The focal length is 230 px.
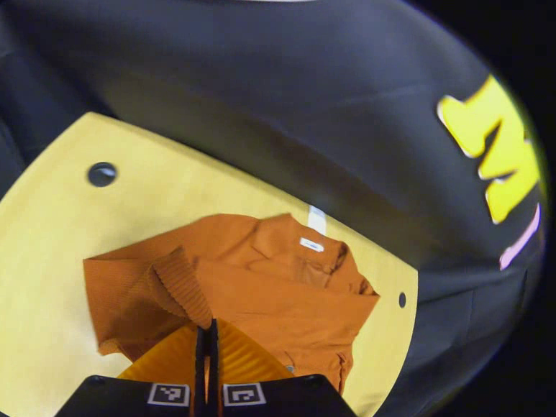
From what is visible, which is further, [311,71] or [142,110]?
[142,110]

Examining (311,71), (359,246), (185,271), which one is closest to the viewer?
(185,271)

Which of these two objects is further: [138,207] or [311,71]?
[138,207]

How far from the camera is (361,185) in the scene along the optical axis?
1.059 feet

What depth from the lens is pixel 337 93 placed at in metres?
0.200

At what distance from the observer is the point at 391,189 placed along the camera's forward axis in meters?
0.308

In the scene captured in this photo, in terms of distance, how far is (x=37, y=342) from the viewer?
0.116 meters

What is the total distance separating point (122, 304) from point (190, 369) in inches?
8.43

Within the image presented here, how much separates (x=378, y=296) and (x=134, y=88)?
61.9 cm

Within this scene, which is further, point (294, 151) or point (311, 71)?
point (294, 151)

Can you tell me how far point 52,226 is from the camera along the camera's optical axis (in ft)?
0.672

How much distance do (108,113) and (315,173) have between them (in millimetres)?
365

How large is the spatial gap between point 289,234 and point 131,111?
0.352 metres

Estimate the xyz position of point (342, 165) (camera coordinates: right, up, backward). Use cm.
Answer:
(8.7, 6.4, -29.2)

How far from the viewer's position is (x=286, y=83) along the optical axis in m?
0.201

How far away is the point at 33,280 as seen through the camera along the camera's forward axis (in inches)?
6.11

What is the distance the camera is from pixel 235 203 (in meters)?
0.383

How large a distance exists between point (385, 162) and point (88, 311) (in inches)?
17.06

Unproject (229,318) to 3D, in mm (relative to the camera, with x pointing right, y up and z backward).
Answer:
(-60, -176, -287)

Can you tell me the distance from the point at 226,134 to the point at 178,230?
0.561 ft

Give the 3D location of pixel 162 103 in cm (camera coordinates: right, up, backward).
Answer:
(-14.1, 16.8, -25.3)

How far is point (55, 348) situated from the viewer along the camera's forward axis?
0.426 ft

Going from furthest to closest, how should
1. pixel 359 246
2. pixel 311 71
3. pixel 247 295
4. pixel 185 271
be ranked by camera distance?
pixel 359 246
pixel 247 295
pixel 311 71
pixel 185 271
